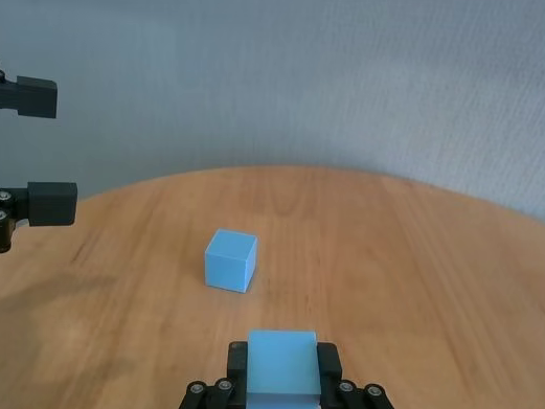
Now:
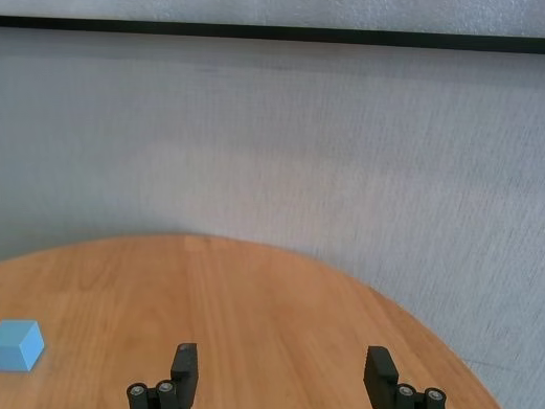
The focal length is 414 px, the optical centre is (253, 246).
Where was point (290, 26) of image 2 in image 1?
out of view
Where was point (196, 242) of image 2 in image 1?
[396, 184]
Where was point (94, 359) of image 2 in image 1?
[315, 293]
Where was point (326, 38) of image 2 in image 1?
out of view
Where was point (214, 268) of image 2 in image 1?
[428, 215]
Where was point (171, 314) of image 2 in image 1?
[392, 258]
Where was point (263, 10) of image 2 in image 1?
out of view
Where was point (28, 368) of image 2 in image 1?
[243, 289]
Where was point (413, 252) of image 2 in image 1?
out of view
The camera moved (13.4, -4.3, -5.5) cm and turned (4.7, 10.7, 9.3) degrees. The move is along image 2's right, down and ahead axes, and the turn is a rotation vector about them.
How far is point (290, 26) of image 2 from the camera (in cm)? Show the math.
Match in image 1: out of view, so can't triangulate
Depth by eye ≈ 37.6 cm
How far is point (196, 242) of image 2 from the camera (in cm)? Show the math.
Match in image 1: (396, 184)
Lens distortion: small
With the camera's turn undone = (396, 184) rotated by (-4.7, -10.7, -9.3) degrees = (305, 205)
Disparity in x = 305 - 196 = 109 px
Pixels from centre = 305 - 253 = 52 px
Depth = (focal length × move right - pixels from centre × move ahead) / disparity = (414 × 13.4 - 52 × (-5.5)) / 109 = (5547.6 - (-286)) / 109 = 5833.6 / 109 = 53.5 cm
